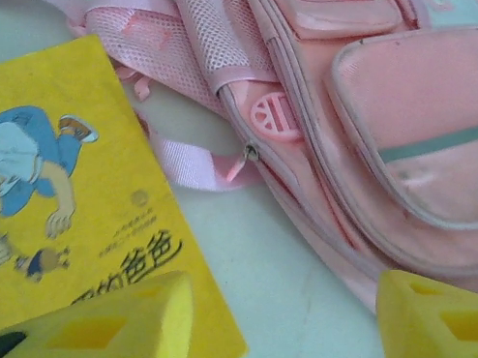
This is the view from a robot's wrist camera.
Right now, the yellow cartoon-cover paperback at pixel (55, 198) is 16.8 cm from the gripper tips.
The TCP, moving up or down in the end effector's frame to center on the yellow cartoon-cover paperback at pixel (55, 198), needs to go 4.5 cm down.
